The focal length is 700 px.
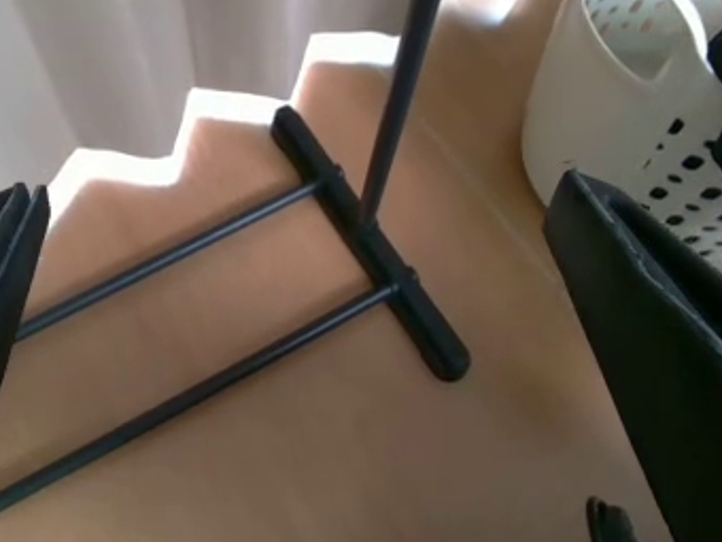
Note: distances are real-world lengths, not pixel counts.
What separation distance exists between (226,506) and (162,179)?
1.353ft

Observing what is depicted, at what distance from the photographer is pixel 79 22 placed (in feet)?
2.07

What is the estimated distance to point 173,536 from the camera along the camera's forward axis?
71.0cm

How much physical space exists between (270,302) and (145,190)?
225 millimetres

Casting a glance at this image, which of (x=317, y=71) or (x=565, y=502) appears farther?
(x=317, y=71)

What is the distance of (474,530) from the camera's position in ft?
2.48

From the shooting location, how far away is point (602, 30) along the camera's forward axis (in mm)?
950

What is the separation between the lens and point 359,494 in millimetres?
753

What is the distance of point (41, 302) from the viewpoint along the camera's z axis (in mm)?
794

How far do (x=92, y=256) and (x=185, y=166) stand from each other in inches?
6.71

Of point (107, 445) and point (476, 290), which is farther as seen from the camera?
point (476, 290)

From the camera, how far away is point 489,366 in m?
0.83

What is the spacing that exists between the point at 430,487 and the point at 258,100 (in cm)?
52.0

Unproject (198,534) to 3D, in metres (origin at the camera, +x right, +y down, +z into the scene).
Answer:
(-0.167, 0.270, 0.714)

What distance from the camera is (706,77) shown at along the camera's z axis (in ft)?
1.92

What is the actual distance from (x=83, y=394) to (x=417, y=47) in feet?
1.69

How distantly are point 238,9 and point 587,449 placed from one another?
614 millimetres

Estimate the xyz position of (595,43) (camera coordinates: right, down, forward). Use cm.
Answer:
(21.0, -20.8, 66.7)

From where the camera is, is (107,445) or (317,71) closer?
(107,445)

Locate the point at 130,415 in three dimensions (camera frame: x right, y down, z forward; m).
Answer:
(-0.255, 0.160, 0.754)

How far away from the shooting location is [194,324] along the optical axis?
2.651 feet
